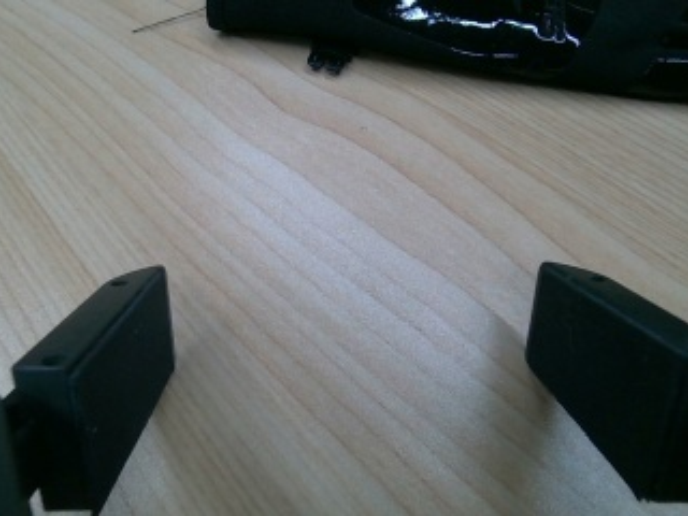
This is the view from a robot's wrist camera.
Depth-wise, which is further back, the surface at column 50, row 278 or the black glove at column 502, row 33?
the black glove at column 502, row 33

